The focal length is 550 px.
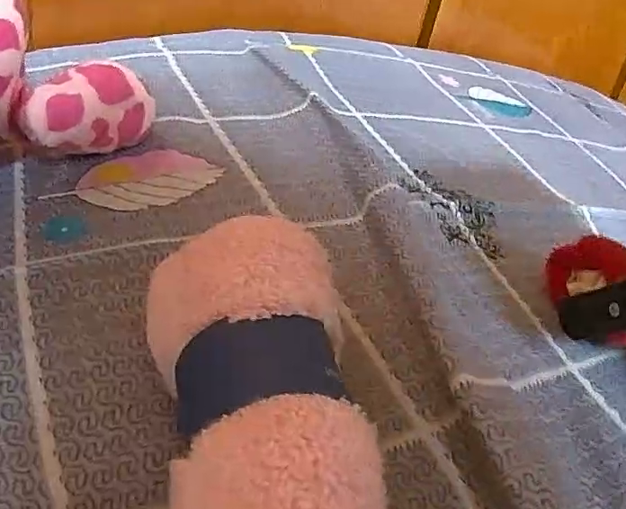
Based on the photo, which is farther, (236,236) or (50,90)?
(50,90)

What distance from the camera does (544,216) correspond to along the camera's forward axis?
11.79 inches

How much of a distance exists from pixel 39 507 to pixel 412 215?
20.2 centimetres

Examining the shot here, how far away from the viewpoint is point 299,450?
92mm

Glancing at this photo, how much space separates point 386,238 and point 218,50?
0.765 feet

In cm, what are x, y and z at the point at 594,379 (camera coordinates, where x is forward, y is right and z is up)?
(19.7, 11.3, -4.3)

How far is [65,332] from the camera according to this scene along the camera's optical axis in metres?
0.161

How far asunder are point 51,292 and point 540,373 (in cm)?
17.8

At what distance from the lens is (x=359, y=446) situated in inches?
3.93

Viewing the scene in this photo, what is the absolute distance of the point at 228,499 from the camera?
0.084m

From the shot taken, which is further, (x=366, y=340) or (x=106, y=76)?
(x=106, y=76)

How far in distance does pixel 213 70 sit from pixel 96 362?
260mm

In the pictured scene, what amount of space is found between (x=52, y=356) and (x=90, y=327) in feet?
0.054

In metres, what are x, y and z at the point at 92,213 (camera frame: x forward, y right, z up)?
(0.214, -0.089, 0.020)

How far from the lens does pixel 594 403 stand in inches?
7.30

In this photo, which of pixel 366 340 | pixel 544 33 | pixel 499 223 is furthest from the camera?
pixel 544 33

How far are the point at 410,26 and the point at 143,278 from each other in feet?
1.530

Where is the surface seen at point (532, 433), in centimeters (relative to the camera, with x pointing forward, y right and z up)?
(16.6, 7.3, -5.5)

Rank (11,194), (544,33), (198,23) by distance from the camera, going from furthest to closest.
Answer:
(544,33) → (198,23) → (11,194)

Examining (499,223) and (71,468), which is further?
(499,223)

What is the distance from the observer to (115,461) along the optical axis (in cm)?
12.9

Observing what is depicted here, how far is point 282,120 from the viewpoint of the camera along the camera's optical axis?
0.315 meters

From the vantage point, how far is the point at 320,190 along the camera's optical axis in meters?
0.260
